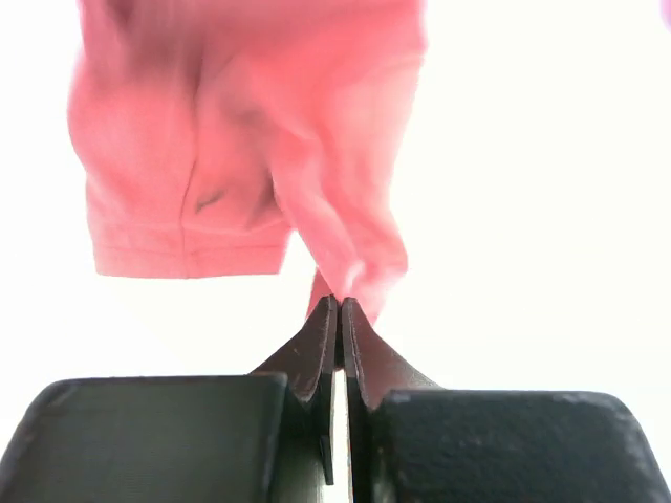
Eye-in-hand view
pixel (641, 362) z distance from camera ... 13.8 inches
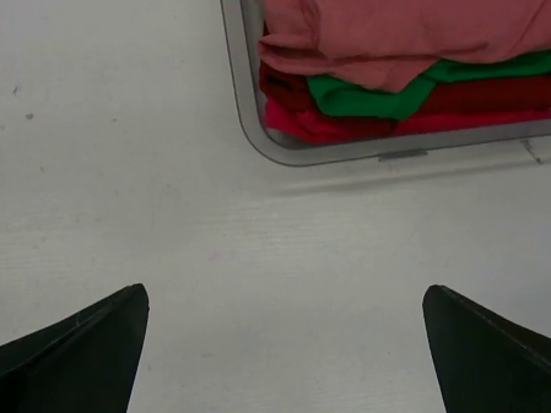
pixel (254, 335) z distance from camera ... 15.9 inches
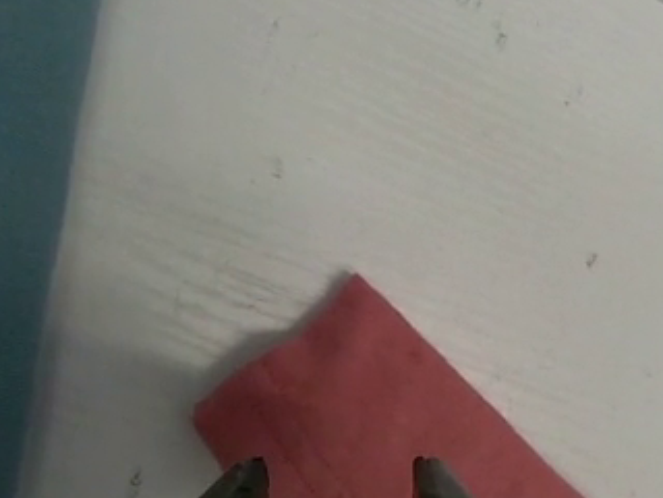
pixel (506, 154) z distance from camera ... 8.0 inches
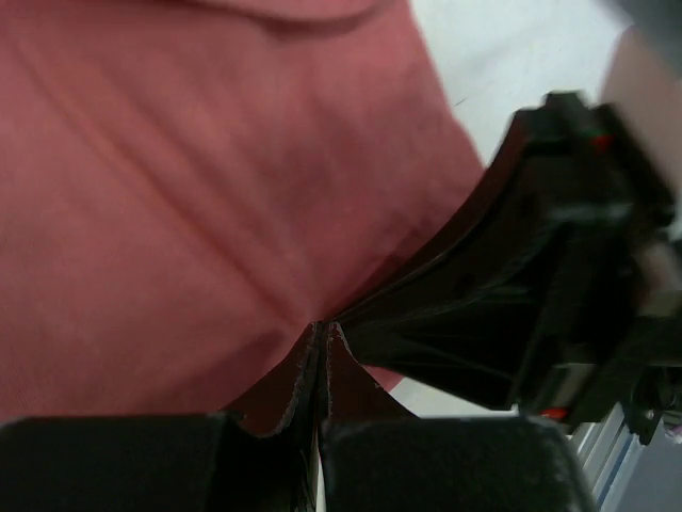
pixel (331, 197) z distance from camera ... 7.3 inches
